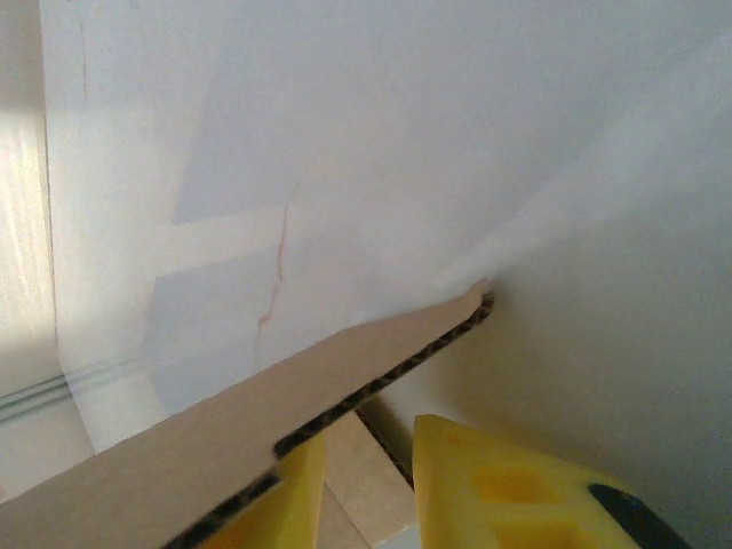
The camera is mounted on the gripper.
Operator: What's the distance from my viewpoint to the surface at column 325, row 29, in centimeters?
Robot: Around 9.4 cm
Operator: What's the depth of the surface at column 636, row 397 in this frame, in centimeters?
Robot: Around 6.7 cm
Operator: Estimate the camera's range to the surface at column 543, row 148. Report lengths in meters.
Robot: Around 0.067 m
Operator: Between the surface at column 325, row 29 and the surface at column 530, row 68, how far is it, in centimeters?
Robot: Around 4.8 cm
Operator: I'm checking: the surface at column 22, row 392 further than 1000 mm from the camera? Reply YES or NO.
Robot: NO
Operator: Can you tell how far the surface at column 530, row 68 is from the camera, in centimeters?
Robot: Around 6.6 cm
